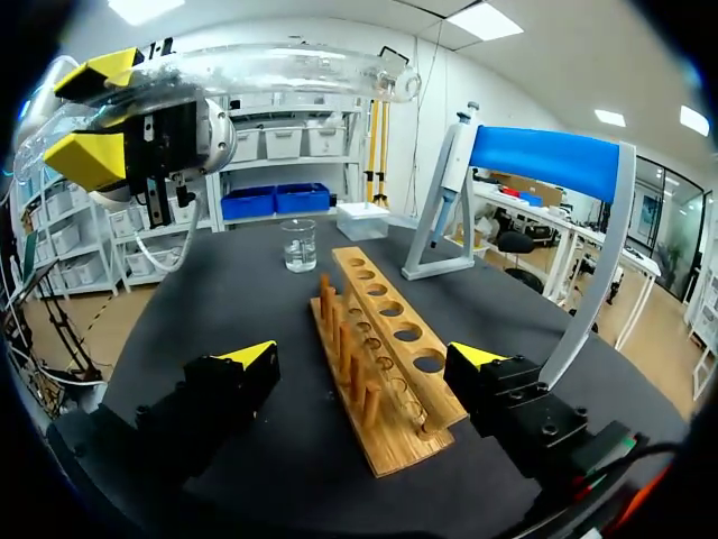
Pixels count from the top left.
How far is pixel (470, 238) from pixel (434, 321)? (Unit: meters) 0.21m.
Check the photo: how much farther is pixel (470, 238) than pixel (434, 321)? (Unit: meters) 0.12m.
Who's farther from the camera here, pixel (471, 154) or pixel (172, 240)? Pixel (172, 240).
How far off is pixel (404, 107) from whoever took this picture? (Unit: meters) 2.15m.
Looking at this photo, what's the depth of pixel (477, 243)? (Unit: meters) 2.08m.
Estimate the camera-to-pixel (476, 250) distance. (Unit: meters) 2.01m.
